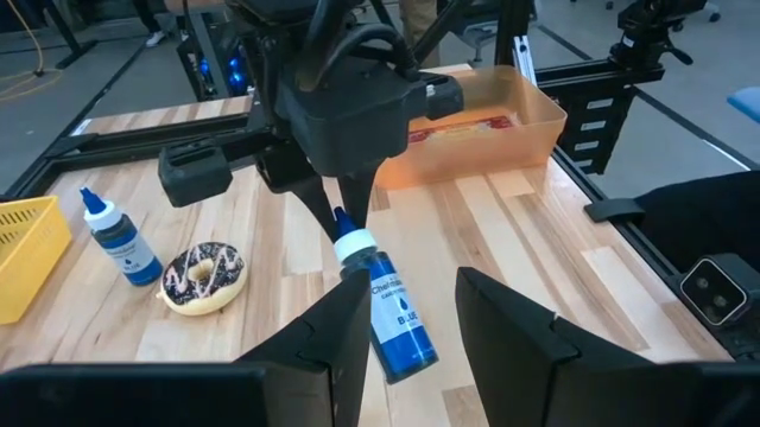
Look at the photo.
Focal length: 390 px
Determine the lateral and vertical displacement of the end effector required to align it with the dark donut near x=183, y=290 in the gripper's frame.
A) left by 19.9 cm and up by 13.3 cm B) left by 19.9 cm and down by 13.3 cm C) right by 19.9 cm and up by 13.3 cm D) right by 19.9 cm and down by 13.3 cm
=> B) left by 19.9 cm and down by 13.3 cm
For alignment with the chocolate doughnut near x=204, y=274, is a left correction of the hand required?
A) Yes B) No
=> A) Yes
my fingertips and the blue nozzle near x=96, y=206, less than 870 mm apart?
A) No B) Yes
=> B) Yes
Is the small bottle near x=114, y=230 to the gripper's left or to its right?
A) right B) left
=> B) left
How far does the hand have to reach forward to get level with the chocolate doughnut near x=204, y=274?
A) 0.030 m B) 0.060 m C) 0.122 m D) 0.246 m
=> D) 0.246 m
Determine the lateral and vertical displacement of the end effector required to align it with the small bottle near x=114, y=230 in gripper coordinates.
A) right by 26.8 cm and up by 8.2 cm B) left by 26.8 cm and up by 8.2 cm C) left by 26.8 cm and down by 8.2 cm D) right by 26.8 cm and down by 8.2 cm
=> C) left by 26.8 cm and down by 8.2 cm
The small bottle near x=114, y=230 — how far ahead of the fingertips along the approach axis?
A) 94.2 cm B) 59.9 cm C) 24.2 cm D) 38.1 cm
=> C) 24.2 cm
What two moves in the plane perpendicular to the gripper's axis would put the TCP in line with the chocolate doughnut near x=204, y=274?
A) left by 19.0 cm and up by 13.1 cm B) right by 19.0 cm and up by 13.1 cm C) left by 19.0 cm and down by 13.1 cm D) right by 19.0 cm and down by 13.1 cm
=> C) left by 19.0 cm and down by 13.1 cm
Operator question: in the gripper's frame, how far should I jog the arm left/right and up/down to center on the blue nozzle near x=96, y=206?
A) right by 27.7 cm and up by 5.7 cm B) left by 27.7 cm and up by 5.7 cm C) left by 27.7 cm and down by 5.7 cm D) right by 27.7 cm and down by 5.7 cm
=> C) left by 27.7 cm and down by 5.7 cm
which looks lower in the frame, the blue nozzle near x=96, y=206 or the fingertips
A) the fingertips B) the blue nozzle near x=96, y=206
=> A) the fingertips
